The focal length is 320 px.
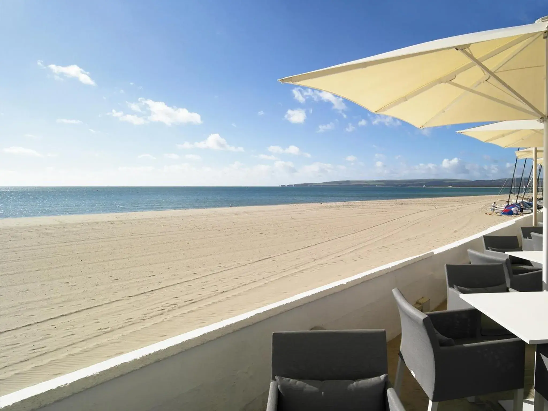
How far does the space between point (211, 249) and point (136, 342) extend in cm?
524

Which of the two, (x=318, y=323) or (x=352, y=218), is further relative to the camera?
(x=352, y=218)

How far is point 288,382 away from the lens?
153 cm

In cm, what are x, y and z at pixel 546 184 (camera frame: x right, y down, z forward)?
(237, -18, 276)

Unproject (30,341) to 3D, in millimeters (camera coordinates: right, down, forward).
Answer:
(-2669, 1483, 3475)

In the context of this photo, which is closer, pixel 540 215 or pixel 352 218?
pixel 540 215

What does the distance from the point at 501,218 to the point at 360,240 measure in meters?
10.2

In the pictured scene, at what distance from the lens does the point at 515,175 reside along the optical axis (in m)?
21.1

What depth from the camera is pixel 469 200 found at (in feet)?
110

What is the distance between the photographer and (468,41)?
6.27 feet

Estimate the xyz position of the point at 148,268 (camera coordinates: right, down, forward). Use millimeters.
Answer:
(-2609, 1309, 6594)

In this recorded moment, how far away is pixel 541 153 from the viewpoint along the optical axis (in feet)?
28.9

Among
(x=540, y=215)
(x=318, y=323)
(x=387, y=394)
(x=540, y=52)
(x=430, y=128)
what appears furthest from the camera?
(x=540, y=215)

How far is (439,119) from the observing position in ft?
12.7

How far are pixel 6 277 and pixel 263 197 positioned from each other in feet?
163

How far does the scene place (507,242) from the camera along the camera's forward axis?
4820 mm

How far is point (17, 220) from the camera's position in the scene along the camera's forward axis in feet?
55.8

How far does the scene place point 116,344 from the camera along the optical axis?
3316 mm

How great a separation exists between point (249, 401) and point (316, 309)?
2.41ft

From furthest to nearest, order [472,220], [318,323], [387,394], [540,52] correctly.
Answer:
1. [472,220]
2. [540,52]
3. [318,323]
4. [387,394]

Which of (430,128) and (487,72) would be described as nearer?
(487,72)

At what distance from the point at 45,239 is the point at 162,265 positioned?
20.1ft

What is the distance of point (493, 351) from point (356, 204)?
27.1 metres
